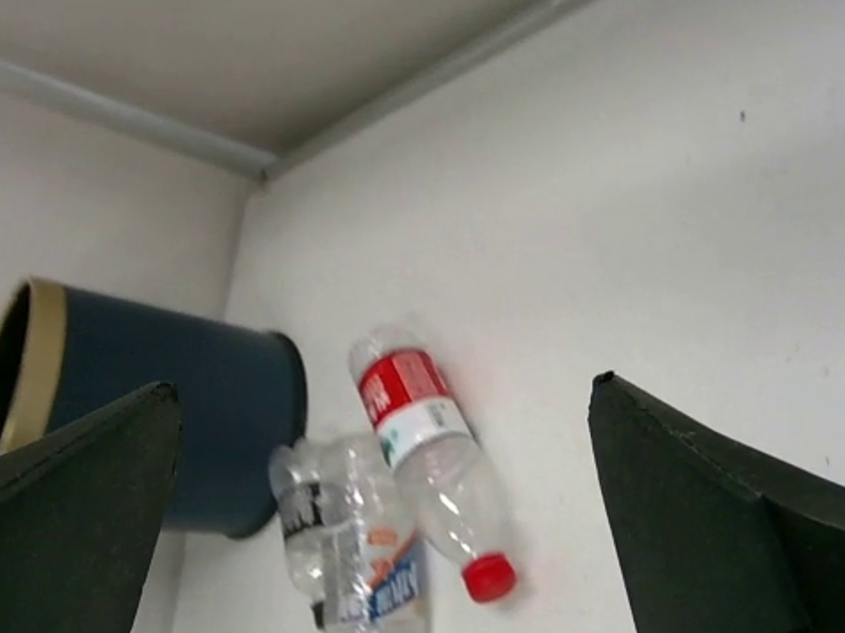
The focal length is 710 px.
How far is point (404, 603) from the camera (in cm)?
49.1
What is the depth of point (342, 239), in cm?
74.9
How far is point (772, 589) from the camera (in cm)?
7.4
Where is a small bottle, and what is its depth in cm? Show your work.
Position in the image: (447, 479)
Endpoints: (398, 485), (475, 443)
Apparent span = √((475 - 398)² + (485 - 443)²) = 88 px
Physical span ≈ 6.1 cm
Depth = focal length · physical span / apparent span = 710 · 6.1 / 88 = 49.2 cm
